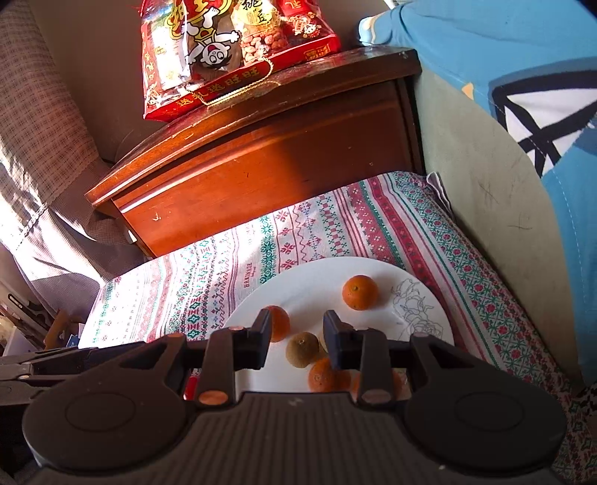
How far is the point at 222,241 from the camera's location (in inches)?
14.79

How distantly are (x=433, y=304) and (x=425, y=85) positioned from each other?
0.23 metres

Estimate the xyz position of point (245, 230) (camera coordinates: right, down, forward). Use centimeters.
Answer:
(-6.7, -2.7, 37.1)

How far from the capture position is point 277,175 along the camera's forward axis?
0.35m

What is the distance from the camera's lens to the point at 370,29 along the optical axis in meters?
0.32

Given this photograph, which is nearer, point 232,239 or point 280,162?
point 280,162

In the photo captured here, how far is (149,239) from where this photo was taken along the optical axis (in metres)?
0.41

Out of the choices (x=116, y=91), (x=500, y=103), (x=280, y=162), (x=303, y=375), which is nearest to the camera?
(x=500, y=103)

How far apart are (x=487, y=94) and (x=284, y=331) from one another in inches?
9.66

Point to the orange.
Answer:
[277, 322]

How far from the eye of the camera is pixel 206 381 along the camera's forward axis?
0.204ft

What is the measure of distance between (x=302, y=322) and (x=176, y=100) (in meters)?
0.48

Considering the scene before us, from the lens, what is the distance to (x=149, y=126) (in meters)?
0.67

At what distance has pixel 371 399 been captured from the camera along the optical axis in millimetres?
56

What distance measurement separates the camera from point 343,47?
0.42 metres

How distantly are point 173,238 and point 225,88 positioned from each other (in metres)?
0.30

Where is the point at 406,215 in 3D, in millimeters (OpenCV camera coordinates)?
(124, -39, 289)

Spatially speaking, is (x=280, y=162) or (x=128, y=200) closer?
(x=280, y=162)
